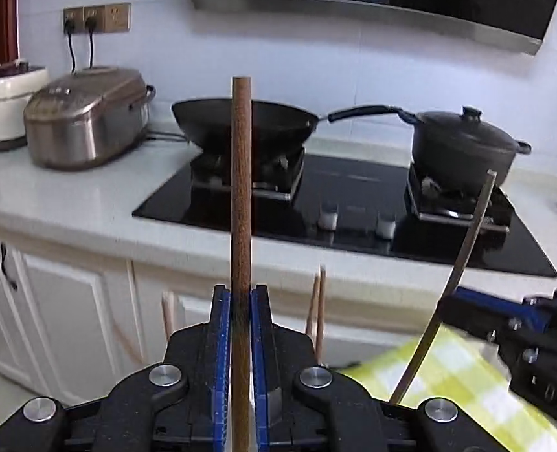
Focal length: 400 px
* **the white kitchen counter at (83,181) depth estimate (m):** 0.80
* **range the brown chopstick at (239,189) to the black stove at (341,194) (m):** 0.72
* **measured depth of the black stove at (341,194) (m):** 0.82
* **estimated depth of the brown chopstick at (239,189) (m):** 0.11
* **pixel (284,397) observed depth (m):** 0.08
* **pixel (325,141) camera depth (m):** 1.08
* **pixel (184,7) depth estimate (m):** 0.97
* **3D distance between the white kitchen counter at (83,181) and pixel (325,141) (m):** 0.64
